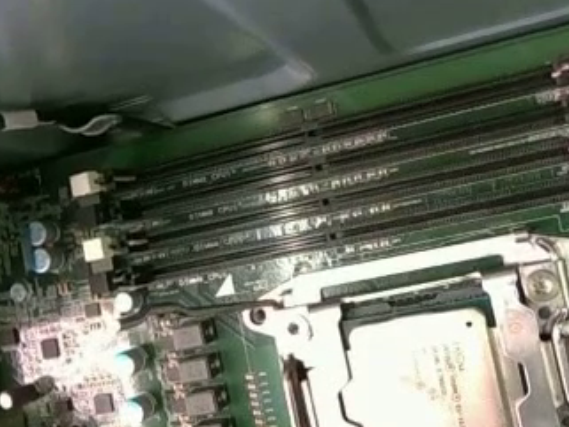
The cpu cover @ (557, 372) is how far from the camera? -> It's roughly 184 mm from the lens.
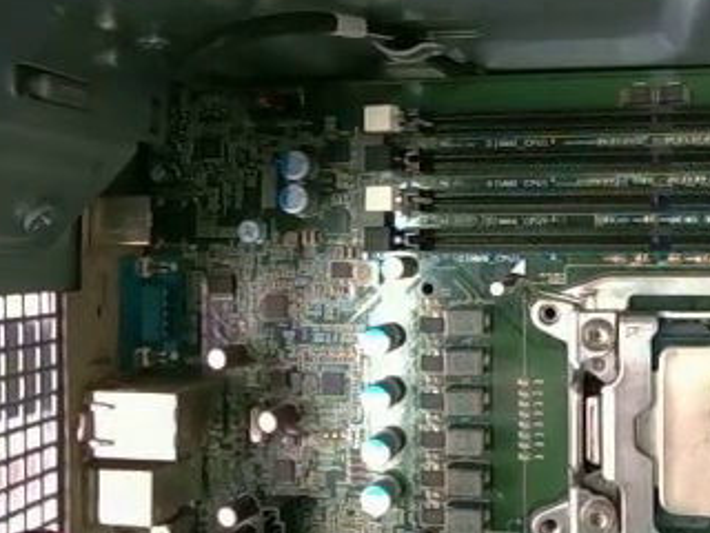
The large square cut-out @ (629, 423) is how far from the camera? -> It's roughly 212 mm from the lens.
